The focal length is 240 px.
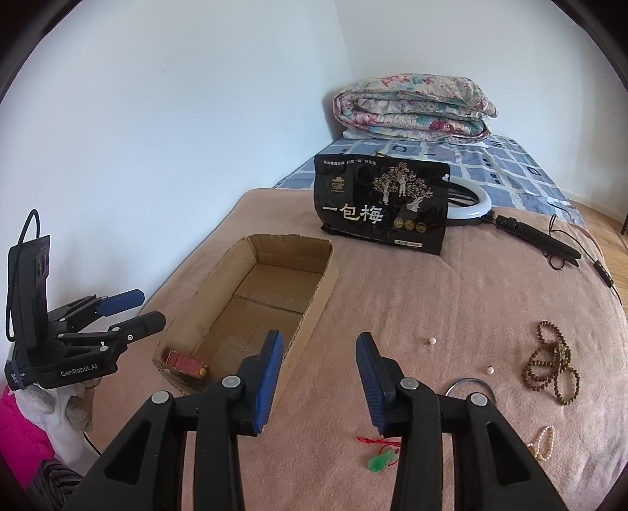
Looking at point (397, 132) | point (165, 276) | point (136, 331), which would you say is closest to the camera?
point (136, 331)

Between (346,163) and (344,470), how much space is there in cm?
43.0

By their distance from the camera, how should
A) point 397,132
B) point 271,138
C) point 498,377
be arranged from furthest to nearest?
1. point 397,132
2. point 271,138
3. point 498,377

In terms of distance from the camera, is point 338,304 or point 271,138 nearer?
point 338,304

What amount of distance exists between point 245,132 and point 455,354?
722mm

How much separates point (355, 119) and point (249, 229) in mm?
792

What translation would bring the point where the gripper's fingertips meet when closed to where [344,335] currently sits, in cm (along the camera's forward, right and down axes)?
(17.1, 3.5, 4.3)

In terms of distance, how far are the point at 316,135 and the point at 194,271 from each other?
2.639ft

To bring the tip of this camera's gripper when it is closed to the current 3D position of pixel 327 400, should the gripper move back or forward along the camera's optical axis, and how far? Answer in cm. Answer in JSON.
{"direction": "forward", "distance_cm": 11.4}

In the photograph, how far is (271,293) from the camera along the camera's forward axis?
371 millimetres

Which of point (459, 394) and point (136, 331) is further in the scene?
point (459, 394)

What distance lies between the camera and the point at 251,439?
0.724ft

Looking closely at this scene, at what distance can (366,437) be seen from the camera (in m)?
0.203

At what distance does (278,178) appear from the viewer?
0.784 metres

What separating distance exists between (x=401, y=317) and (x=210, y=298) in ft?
0.917

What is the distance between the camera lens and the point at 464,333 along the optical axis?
0.259 metres

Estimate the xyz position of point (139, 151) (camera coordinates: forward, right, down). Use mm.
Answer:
(349, -359, -247)

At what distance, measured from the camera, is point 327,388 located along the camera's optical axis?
252 millimetres

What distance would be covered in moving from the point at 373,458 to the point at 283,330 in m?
0.198

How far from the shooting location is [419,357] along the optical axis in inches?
10.04

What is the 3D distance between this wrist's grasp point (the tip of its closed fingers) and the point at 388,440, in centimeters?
16.5

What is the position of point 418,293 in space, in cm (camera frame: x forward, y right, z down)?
(32.1, 14.7, 2.9)

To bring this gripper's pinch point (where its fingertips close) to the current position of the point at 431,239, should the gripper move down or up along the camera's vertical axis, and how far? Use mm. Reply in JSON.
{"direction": "up", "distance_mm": 91}

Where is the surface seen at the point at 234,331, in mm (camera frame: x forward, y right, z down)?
(332, -118, 85)

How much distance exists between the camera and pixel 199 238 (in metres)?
0.551

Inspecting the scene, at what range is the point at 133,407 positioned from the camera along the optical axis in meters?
0.259

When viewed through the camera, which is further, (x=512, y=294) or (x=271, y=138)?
(x=271, y=138)
